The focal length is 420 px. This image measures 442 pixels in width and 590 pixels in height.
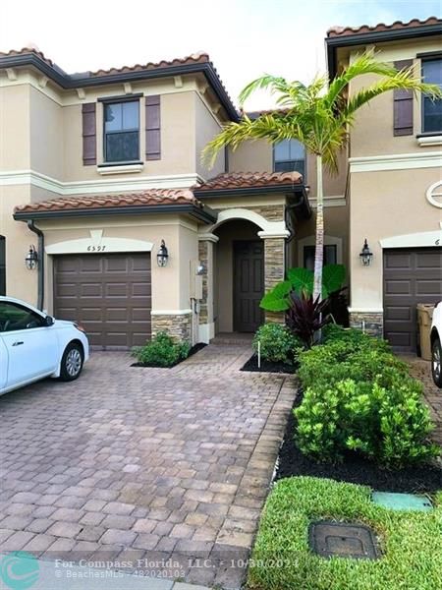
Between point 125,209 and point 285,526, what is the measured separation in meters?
7.66

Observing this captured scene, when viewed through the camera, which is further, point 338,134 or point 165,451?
point 338,134

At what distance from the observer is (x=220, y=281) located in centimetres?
1238

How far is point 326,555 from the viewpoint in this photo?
2.58m

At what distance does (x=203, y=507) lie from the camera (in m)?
3.25

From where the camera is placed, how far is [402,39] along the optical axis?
8.69 meters

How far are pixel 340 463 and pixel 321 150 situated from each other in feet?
20.9

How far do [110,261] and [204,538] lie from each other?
7867 millimetres

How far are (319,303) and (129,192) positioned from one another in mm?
6077

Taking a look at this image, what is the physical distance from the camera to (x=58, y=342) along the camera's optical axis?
6.71 metres

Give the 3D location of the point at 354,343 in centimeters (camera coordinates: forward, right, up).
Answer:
(705, 225, -82)

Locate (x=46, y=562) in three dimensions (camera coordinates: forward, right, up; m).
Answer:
(2.62, -1.10, -1.69)

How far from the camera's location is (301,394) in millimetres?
6188

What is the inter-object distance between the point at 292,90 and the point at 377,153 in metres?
2.59

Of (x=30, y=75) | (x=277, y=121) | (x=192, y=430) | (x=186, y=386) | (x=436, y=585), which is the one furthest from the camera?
(x=30, y=75)

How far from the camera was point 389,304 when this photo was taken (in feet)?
30.6

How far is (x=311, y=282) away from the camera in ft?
31.1

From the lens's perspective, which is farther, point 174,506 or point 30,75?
point 30,75

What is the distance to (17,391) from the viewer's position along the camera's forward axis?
6586mm

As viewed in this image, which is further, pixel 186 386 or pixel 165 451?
pixel 186 386

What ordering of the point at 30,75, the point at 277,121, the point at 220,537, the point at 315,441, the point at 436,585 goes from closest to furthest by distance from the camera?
the point at 436,585 < the point at 220,537 < the point at 315,441 < the point at 277,121 < the point at 30,75

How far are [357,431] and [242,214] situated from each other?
719 cm

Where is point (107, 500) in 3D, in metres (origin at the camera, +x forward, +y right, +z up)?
(3.38, -0.92, -1.66)
